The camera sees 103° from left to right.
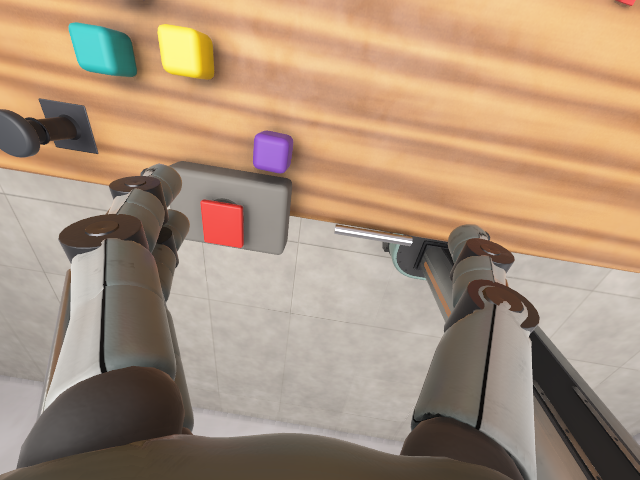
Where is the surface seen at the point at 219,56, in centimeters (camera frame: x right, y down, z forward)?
(-11.1, -20.2, 28.0)

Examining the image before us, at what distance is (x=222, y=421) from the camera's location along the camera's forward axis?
211.9 centimetres

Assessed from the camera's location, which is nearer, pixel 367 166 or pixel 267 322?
pixel 367 166

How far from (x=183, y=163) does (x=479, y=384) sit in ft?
1.208

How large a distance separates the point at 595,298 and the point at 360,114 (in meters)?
1.745

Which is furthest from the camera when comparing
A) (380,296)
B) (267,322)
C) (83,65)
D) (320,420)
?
(320,420)

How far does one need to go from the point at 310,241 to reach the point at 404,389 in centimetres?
135.3

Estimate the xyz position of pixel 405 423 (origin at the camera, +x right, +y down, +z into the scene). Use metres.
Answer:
(0.683, 1.466, 2.031)

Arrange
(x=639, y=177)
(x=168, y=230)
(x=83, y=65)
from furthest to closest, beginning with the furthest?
(x=639, y=177)
(x=83, y=65)
(x=168, y=230)

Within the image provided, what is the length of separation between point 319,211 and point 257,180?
96 mm

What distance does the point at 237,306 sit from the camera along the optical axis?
1539 millimetres

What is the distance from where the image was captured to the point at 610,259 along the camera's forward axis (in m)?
0.361

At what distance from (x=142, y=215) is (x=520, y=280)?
1621 mm

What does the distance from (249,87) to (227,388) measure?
226.0cm

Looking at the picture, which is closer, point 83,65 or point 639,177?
point 83,65

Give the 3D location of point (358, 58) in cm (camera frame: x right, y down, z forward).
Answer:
(4.1, -19.3, 27.1)

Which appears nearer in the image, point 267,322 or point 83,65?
point 83,65

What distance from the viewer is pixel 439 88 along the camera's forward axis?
0.278m

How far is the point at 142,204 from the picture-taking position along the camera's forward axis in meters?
0.084

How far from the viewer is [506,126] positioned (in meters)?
0.290

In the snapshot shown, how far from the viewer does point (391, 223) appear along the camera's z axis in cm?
36.2

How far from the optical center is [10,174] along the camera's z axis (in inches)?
48.23

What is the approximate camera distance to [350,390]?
1.871m
